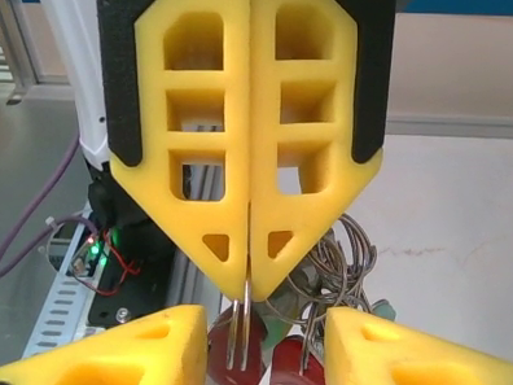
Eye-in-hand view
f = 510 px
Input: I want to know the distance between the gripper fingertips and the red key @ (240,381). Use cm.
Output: 2.3 cm
